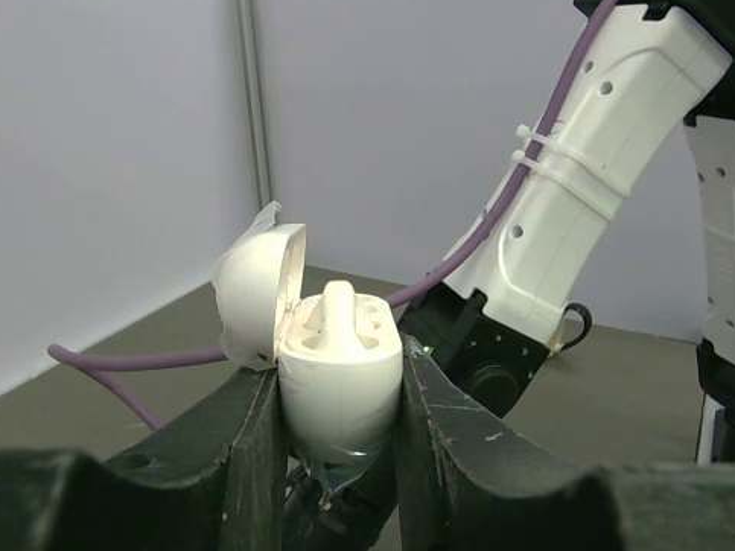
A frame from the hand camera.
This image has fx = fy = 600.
**Question:** Give me the range from the camera to the surface at <317, 469>. Measure in cm. A rough figure will do. Don't use digits.
**Answer:** Twelve centimetres

**Question:** Now determine: the surface at <370, 95> or the surface at <259, 197>, which is farther from the camera?
**Answer:** The surface at <259, 197>

**Question:** Which is closest to the camera between the surface at <673, 218> and the surface at <362, 241>?
**Answer:** The surface at <673, 218>

**Question:** Camera distance of the surface at <315, 140> (cm)? A rough figure will do. Don't use digits.
**Answer:** One hundred centimetres

**Question:** Estimate the distance between the camera and the surface at <583, 417>. Measure in cm. A rough figure will do. Don't use digits.
**Answer:** Sixty-two centimetres

